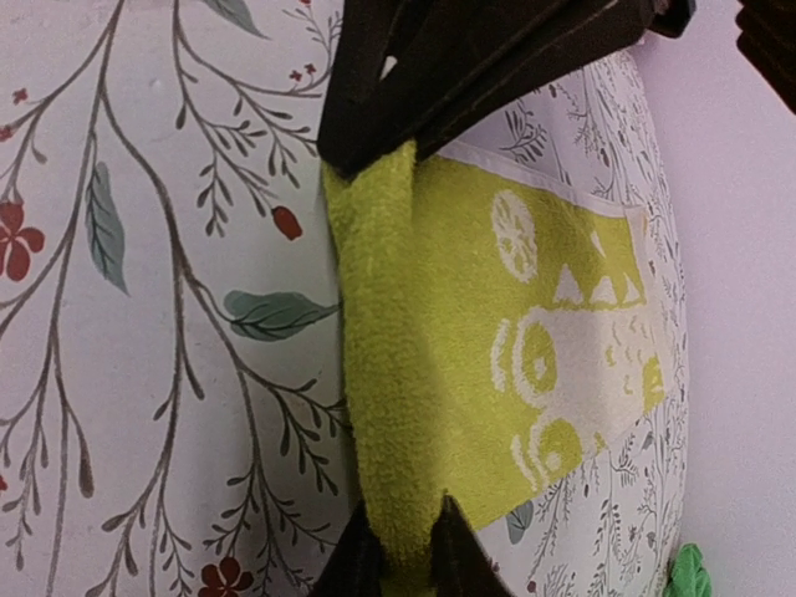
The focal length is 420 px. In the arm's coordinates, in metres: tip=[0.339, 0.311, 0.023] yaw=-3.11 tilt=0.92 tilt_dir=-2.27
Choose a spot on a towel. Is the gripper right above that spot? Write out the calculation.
Towel: at (501, 311)
Where the gripper would land: (363, 498)
Gap right in the picture ≈ 0.050 m
Gap up in the picture ≈ 0.054 m
Picture right, in the arm's axes = (cos(yaw), sin(yaw)) = (cos(-3.11), sin(-3.11)) = (-1.000, -0.032)
Picture up, in the arm's axes = (-sin(yaw), cos(yaw)) = (0.032, -1.000)
Move = gap right · picture right + gap up · picture up = 0.050 · (-1.000, -0.032) + 0.054 · (0.032, -1.000) = (-0.048, -0.056) m
Target = tip + move = (0.339, 0.311) + (-0.048, -0.056) = (0.291, 0.255) m
Length of the move = √((-0.048)² + (-0.056)²) = 0.074 m
Lined up (within 0.02 m)? 0.074 ≥ 0.02, so no
